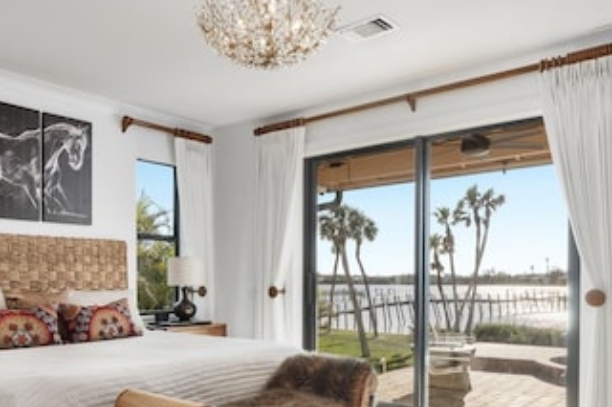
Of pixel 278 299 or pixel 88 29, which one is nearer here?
pixel 88 29

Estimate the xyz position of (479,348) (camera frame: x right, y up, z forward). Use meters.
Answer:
(1.31, -1.14, 4.42)

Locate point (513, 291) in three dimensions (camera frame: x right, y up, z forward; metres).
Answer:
(1.49, -0.67, 4.29)

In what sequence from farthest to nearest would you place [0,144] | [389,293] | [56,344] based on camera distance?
1. [389,293]
2. [0,144]
3. [56,344]

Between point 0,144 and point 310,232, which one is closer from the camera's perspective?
point 0,144

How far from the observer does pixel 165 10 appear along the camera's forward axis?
336 centimetres

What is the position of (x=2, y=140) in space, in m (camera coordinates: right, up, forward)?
(-2.30, 0.48, 4.11)

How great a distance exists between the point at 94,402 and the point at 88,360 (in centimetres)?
67

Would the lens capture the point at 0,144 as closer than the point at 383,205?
Yes

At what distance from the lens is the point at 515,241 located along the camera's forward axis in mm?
4337

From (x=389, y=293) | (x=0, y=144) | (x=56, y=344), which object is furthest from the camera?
(x=389, y=293)

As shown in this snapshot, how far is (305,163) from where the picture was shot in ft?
17.9

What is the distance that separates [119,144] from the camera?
502 centimetres

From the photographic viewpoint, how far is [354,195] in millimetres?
5159

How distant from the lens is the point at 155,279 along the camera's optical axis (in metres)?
5.25

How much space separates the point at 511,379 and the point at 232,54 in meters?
3.13

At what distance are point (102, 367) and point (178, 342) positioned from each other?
1097 mm

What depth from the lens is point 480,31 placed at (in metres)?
3.88

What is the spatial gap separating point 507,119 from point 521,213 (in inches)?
26.6

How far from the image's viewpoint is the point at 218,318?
5.64 m

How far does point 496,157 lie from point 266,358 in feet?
8.01

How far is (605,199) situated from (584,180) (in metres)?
0.18

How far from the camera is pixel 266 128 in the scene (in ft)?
17.9
